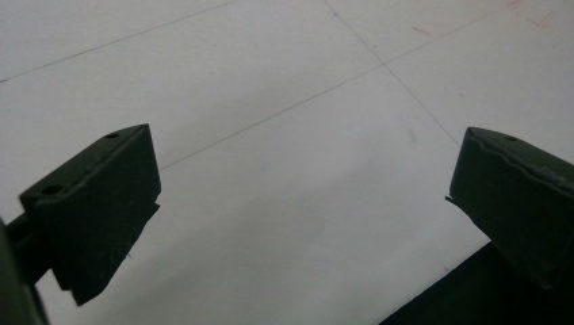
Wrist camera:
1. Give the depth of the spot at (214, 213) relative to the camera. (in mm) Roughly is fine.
134 mm
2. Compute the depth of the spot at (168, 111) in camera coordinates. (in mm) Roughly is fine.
155 mm
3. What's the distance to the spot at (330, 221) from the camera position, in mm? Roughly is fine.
136 mm
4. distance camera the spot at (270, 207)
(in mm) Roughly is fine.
136 mm
